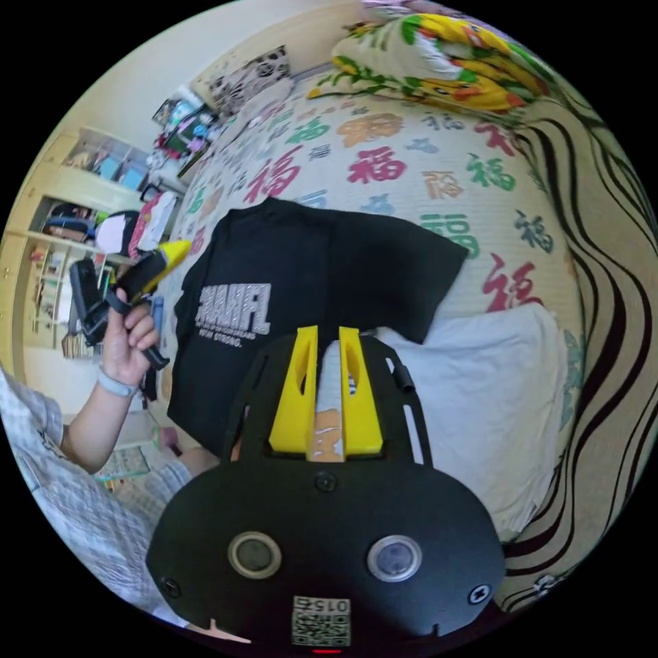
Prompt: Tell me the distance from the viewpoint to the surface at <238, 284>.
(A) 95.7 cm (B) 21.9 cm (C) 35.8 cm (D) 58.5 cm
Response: (C)

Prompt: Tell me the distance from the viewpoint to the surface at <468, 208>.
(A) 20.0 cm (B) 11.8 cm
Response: (A)

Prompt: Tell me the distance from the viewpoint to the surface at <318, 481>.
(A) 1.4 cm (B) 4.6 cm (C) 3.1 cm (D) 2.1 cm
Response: (B)

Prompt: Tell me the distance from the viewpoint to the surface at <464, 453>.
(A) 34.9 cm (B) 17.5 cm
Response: (B)

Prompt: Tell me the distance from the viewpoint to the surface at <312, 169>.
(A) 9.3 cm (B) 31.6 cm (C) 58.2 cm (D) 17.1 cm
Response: (B)

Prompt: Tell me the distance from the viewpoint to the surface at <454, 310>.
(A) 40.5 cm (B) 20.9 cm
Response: (B)

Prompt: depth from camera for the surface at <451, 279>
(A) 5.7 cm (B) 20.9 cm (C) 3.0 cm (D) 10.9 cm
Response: (B)

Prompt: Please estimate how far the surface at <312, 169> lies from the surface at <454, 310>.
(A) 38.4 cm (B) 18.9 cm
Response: (A)

